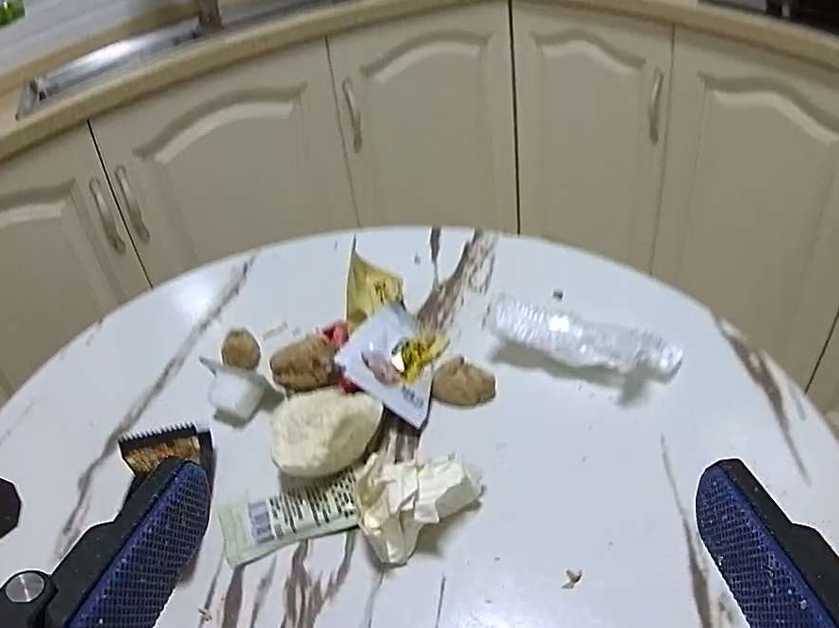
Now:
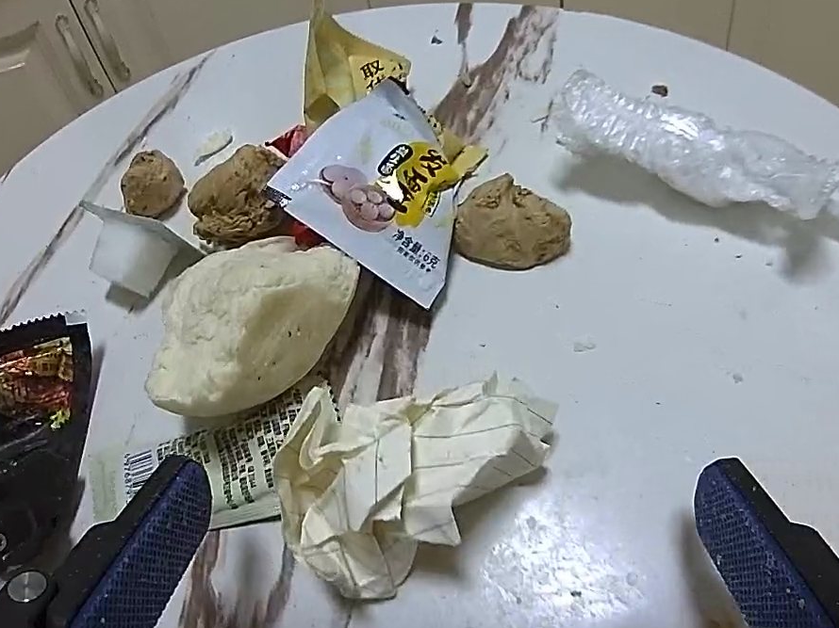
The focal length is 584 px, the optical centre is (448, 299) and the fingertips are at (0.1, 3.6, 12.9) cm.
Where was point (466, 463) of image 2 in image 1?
[442, 488]
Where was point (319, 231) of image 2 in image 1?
[361, 385]
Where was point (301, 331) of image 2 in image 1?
[356, 436]
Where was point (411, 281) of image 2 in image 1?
[410, 413]
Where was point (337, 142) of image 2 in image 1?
[368, 337]
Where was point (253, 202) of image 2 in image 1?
[318, 368]
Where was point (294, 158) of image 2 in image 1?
[346, 346]
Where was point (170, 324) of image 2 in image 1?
[276, 431]
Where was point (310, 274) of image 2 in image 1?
[361, 407]
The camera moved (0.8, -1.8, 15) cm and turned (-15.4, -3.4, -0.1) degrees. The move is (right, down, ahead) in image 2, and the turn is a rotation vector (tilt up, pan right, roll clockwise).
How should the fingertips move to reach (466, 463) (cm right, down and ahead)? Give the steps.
Same point in image 1: (442, 488)
Lens distortion: too large to triangulate
Depth by eye ≈ 11.5 cm
Right of the camera = (x − centre x) × depth ÷ focal length = (466 − 448) × 11.5 ÷ 584 = 0.4 cm
Down from the camera = (y − centre y) × depth ÷ focal length = (463 − 299) × 11.5 ÷ 584 = 3.2 cm
Offset = (right, down, depth) − fingertips = (0.4, 3.2, 11.5) − (0.1, 3.6, 12.9) = (0.3, -0.4, -1.4) cm
Is that point where the fingertips would close? yes
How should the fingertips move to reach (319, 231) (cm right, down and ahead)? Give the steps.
Same point in image 1: (361, 385)
Lens distortion: small
Corrected for the turn = (361, 385) rotated by (15.4, 3.4, 0.1) degrees = (397, 227)
Parallax in x = 397 − 319 = 78 px
Pixels from centre = 397 − 448 = -51 px
Depth = (focal length × move right − pixels from centre × move ahead) ÷ parallax = (584 × 0.8 − (-51) × 15) ÷ 78 = (467.2 − (-765)) ÷ 78 = 1232.2 ÷ 78 = 15.8 cm
Right of the camera = (x − centre x) × depth ÷ focal length = (319 − 448) × 15.8 ÷ 584 = -3.5 cm
Down from the camera = (y − centre y) × depth ÷ focal length = (231 − 299) × 15.8 ÷ 584 = -1.8 cm
Offset = (right, down, depth) − fingertips = (-3.5, -1.8, 15.8) − (0.1, 3.6, 12.9) = (-3.6, -5.4, 2.9) cm
Is that point where the fingertips would close? no
